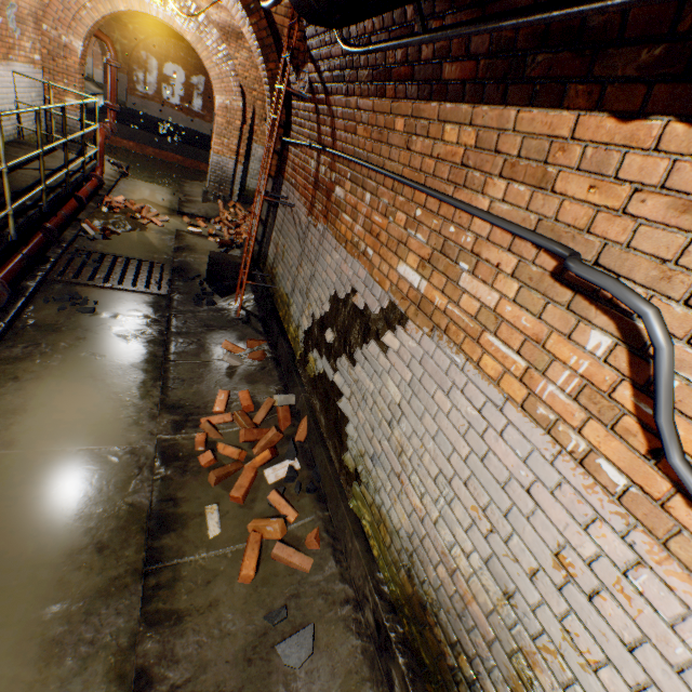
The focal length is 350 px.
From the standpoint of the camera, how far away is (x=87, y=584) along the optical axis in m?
2.41

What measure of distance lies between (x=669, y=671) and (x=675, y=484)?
57 centimetres

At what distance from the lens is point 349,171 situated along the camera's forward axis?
325 centimetres

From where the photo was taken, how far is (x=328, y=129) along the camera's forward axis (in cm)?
371

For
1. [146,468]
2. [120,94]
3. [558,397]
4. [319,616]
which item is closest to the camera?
[558,397]

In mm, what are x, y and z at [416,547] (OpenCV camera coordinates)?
(435, 1240, 2127)

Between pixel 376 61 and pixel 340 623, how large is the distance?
393 cm

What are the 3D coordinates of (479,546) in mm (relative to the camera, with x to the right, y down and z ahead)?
(664, 998, 1722)

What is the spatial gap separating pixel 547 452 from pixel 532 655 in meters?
0.85

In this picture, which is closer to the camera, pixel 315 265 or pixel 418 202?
pixel 418 202

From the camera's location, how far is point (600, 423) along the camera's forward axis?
1266 millimetres

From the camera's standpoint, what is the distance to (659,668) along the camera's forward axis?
1.09 m

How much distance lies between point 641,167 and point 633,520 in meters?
1.17

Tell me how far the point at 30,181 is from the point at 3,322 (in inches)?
122

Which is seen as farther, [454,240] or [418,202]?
[418,202]

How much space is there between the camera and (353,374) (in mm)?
2969

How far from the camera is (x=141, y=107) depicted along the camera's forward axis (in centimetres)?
2038

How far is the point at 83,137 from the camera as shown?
21.7 feet

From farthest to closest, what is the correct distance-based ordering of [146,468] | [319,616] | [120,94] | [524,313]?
[120,94] → [146,468] → [319,616] → [524,313]

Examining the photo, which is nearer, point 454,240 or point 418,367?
point 454,240

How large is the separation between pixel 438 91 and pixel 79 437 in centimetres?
406

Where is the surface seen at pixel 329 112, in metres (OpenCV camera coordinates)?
(-0.18, -2.44, 3.62)

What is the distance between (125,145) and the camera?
19.4 m
